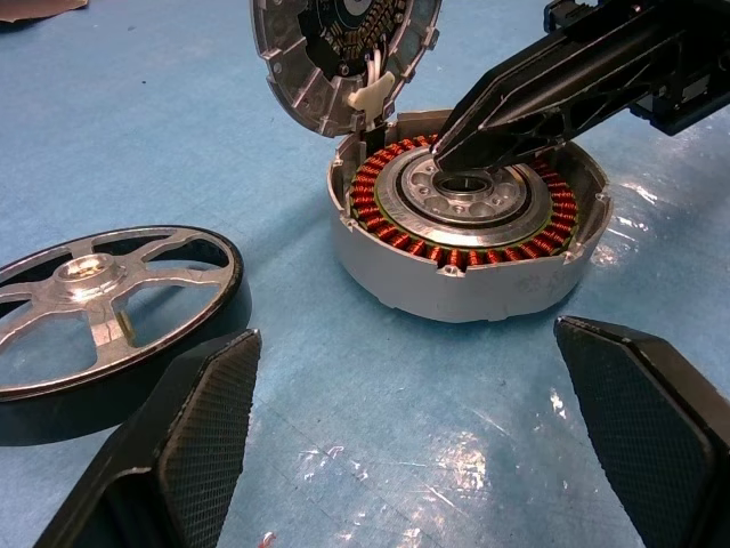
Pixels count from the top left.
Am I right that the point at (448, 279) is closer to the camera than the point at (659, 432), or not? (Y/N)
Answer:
N
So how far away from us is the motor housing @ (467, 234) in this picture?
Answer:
about 133mm
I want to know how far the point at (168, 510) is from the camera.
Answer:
about 60mm
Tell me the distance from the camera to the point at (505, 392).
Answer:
about 129mm
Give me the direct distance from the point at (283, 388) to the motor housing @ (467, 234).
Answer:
about 70mm
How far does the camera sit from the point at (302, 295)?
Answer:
about 152mm
